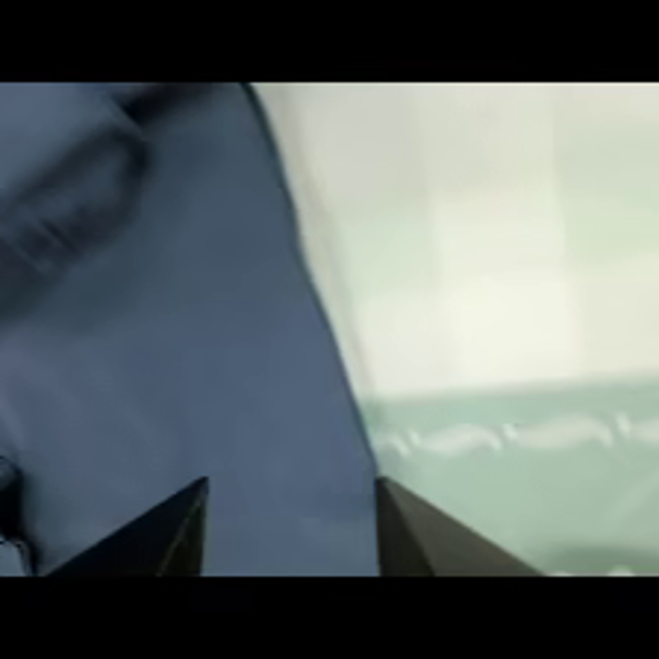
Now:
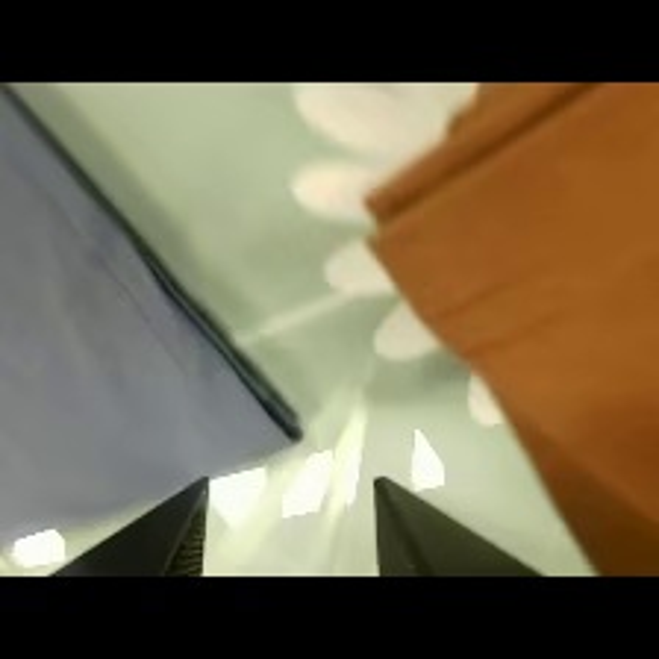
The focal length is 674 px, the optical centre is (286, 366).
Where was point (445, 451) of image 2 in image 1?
out of view
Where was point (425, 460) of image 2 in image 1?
out of view
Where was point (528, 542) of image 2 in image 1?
out of view
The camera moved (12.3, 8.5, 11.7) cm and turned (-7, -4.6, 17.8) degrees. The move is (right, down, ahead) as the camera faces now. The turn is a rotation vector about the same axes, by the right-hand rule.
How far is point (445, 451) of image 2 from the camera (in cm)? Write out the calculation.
In image 1: out of view, so can't triangulate
Depth by eye ≈ 19.3 cm
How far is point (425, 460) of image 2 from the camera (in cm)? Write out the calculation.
In image 1: out of view, so can't triangulate
Depth by eye ≈ 19.9 cm
